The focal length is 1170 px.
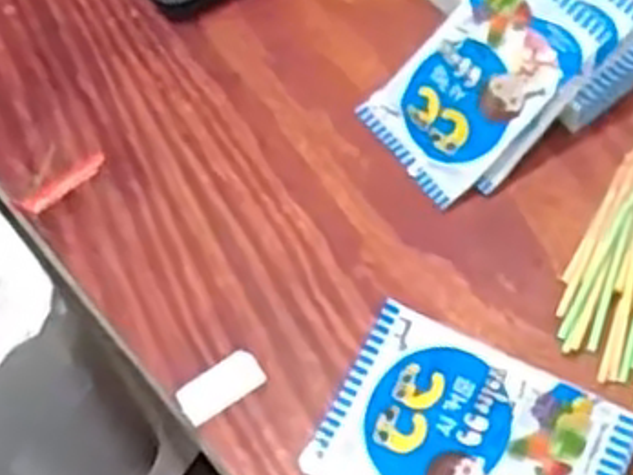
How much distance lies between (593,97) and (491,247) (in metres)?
0.080

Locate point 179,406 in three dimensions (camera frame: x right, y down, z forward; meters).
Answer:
(-0.052, 0.066, 0.478)

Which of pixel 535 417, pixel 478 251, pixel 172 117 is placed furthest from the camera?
pixel 172 117

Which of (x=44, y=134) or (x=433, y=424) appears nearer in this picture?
(x=433, y=424)

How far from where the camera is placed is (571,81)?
1.592 feet

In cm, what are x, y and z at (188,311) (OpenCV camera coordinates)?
(-5.0, 3.0, 49.2)

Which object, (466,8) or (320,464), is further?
(466,8)

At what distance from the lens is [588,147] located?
50.8cm

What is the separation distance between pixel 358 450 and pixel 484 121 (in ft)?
0.497

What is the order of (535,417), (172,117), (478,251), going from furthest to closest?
(172,117) > (478,251) > (535,417)

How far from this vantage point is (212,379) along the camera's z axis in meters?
0.480

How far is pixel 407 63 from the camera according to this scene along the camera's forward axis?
1.724 feet

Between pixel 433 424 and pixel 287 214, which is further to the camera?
pixel 287 214

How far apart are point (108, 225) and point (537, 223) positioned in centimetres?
18.2

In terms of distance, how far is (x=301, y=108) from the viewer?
535mm

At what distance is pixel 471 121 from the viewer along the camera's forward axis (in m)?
0.501

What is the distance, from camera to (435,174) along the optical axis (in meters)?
0.507

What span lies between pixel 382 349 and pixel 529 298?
0.072m

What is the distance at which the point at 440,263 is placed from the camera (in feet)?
1.617

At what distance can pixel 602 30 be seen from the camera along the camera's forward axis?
1.573 feet

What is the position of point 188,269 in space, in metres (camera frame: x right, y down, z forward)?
(-0.052, 0.013, 0.501)

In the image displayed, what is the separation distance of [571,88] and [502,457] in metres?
0.160

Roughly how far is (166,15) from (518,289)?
0.708 ft
